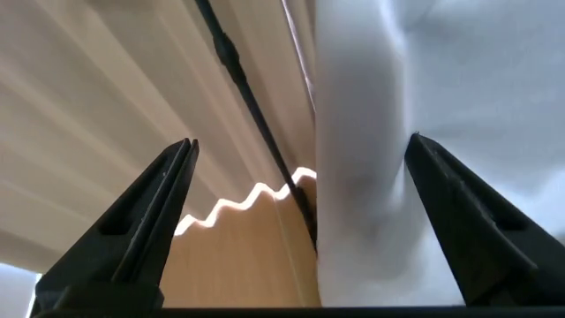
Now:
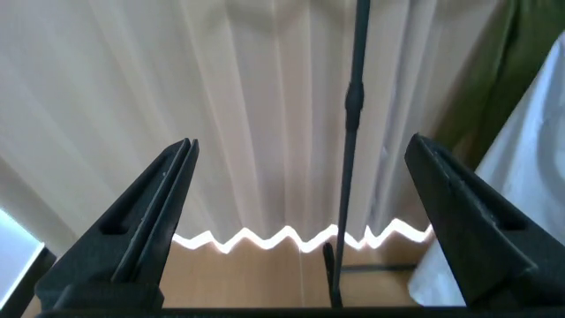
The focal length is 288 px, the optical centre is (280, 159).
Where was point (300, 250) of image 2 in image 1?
[275, 199]
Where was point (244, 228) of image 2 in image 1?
[220, 199]
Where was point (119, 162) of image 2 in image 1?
[67, 181]
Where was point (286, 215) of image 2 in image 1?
[252, 175]
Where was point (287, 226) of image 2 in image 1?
[257, 183]
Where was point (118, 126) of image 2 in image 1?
[44, 149]
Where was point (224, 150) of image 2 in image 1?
[161, 136]
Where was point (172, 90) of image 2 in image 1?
[76, 97]
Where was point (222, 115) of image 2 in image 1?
[139, 104]
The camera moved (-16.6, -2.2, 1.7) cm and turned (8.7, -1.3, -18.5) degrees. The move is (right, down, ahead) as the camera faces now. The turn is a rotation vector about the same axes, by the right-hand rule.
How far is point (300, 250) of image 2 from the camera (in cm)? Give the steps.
In image 1: (275, 199)
Lens distortion: small
With the camera's turn undone = (275, 199) rotated by (-8.7, 1.3, 18.5) degrees = (261, 241)
Disparity in x = 261 - 300 = -39 px
Pixels from centre = 261 - 280 = -19 px
Depth = (focal length × move right - pixels from centre × move ahead) / disparity = (288 × (-16.6) - (-19) × 1.7) / (-39) = (-4780.8 - (-32.3)) / (-39) = -4748.5 / (-39) = 121.8 cm
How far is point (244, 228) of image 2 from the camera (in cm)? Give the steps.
In image 1: (220, 199)
Lens distortion: small
With the camera's turn undone = (220, 199) rotated by (-8.7, 1.3, 18.5) degrees = (208, 223)
Disparity in x = 208 - 244 = -36 px
Pixels from centre = 208 - 280 = -72 px
Depth = (focal length × move right - pixels from centre × move ahead) / disparity = (288 × (-16.6) - (-72) × 1.7) / (-36) = (-4780.8 - (-122.4)) / (-36) = -4658.4 / (-36) = 129.4 cm
